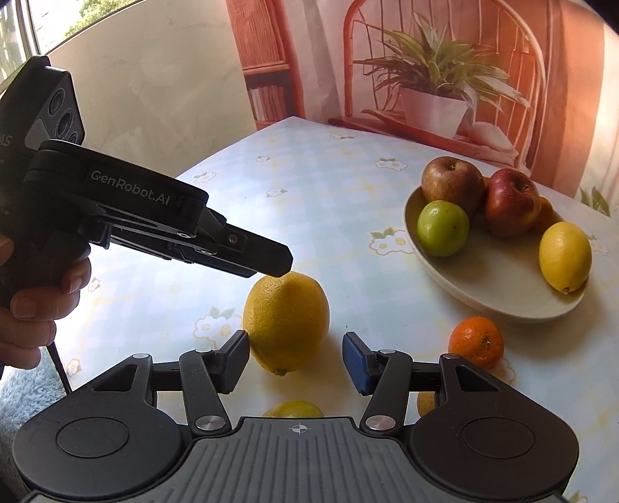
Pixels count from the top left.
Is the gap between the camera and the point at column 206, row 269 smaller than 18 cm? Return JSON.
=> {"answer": false}
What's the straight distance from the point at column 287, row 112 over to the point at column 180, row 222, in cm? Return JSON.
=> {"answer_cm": 68.6}
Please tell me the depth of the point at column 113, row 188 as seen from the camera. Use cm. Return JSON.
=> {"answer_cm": 9.1}
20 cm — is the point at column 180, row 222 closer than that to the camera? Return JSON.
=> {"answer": true}
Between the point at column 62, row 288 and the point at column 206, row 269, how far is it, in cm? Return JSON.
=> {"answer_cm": 15.9}
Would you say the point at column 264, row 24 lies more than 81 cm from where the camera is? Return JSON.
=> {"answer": false}
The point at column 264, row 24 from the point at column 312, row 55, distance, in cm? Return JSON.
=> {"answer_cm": 15.5}
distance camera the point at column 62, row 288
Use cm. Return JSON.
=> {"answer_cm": 11.5}
